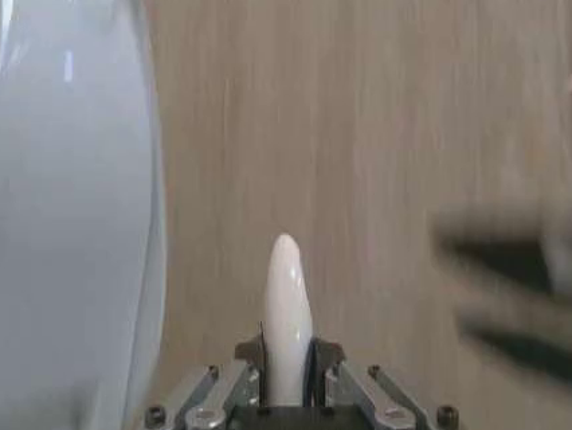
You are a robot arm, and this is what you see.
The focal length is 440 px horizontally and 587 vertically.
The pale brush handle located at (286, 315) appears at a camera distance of 19 cm.
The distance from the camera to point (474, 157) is 46 cm.
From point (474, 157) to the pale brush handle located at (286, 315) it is 34 cm.
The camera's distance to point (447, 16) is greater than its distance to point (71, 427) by 27 cm.
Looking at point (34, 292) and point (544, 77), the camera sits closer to point (34, 292).
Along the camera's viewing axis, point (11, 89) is 18 cm out.
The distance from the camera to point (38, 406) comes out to 19 cm.
